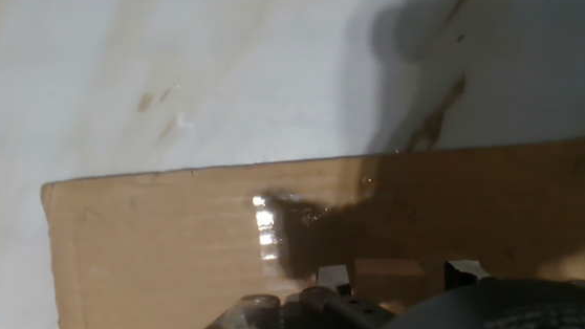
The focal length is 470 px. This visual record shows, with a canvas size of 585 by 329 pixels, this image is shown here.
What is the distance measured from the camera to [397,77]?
0.766 ft

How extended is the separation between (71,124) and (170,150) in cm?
5.1

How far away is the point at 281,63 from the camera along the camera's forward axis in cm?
23.6

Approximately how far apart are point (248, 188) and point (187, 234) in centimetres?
3.9

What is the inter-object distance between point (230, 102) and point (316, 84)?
4.4 centimetres

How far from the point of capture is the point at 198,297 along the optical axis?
24.2 centimetres

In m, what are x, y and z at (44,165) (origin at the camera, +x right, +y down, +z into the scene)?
(-0.124, 0.000, 0.246)

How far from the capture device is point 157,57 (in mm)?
239

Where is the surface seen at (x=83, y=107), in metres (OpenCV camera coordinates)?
(-0.104, -0.028, 0.243)

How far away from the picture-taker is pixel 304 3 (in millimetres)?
234

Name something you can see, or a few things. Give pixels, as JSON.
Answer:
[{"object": "block", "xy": [392, 268]}]

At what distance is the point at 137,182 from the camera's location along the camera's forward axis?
24.2cm

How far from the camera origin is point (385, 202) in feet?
0.771

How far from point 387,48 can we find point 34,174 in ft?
0.616

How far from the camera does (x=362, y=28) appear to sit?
23.3 cm
